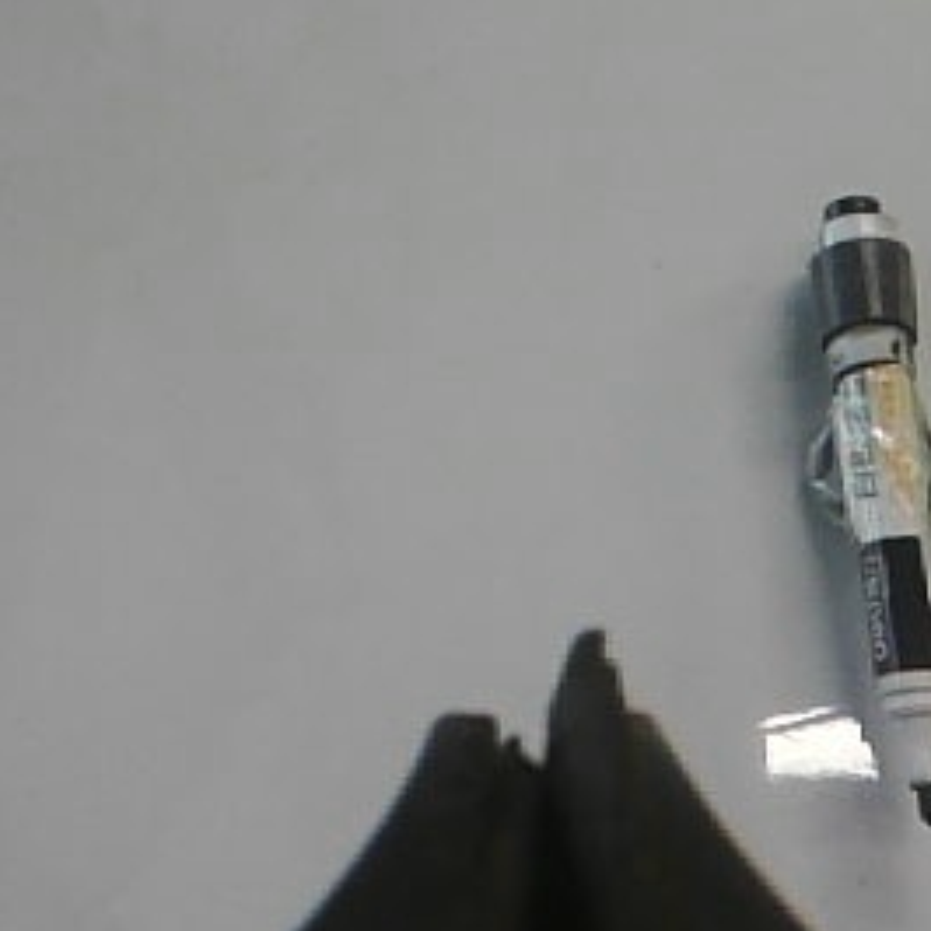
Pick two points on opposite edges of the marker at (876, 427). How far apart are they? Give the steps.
True span ≈ 12.9 cm
Edge pixels: (868, 196), (890, 773)
Span in pixels = √((890 - 868)² + (773 - 196)²) = 577 px
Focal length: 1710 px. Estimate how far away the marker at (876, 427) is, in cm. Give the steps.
Distance = focal length · true span / span in pixels = 1710 · 12.9 / 577 = 38.2 cm
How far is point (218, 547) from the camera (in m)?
0.399
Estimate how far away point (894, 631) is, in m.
0.359
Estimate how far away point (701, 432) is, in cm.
39.9
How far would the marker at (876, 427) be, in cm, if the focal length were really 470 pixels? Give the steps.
Distance = focal length · true span / span in pixels = 470 · 12.9 / 577 = 10.5 cm
